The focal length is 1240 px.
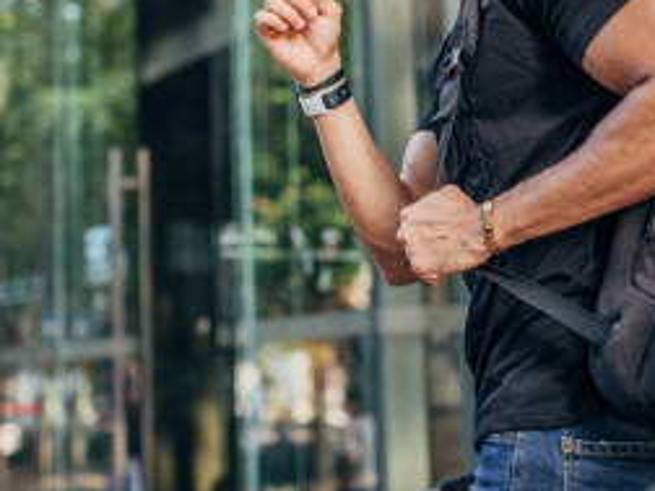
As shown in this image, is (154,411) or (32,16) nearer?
(32,16)

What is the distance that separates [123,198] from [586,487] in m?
5.14

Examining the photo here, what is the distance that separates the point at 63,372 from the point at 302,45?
558 cm

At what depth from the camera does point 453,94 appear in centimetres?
158

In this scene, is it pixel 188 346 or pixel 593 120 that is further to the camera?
pixel 188 346

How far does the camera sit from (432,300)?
4.53 m

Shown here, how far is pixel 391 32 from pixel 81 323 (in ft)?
10.3

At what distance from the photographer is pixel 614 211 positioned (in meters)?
1.38

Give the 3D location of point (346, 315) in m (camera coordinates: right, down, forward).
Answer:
(0.07, 0.27, 4.82)

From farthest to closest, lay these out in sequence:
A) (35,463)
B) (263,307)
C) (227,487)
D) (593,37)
1. (227,487)
2. (35,463)
3. (263,307)
4. (593,37)

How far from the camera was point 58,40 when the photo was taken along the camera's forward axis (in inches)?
293

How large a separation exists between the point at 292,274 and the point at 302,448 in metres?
0.71

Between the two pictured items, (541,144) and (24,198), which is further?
(24,198)

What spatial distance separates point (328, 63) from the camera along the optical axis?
5.83 feet

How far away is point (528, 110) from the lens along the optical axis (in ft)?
4.84

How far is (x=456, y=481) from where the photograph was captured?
1.96m

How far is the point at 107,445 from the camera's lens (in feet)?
21.8

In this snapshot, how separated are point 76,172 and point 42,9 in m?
1.14

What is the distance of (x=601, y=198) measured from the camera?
4.38 ft

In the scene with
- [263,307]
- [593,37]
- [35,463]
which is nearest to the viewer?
[593,37]

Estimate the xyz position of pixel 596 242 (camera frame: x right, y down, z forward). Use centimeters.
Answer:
(31, 0, 144)

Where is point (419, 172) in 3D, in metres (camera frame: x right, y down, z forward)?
(0.14, -0.11, 1.85)

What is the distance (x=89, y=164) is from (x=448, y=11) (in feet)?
10.7
